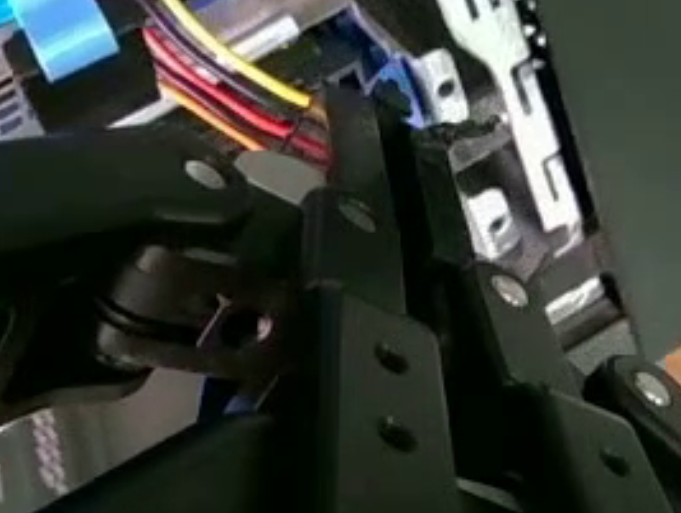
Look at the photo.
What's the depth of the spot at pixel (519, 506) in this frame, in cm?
roughly 9 centimeters
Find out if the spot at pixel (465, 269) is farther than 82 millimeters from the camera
yes
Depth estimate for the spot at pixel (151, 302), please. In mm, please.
roughly 107 millimeters
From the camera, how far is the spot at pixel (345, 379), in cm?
roughly 9 centimeters
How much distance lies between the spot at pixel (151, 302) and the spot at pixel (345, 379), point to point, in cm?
roughly 3 centimeters
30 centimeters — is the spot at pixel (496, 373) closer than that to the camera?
yes
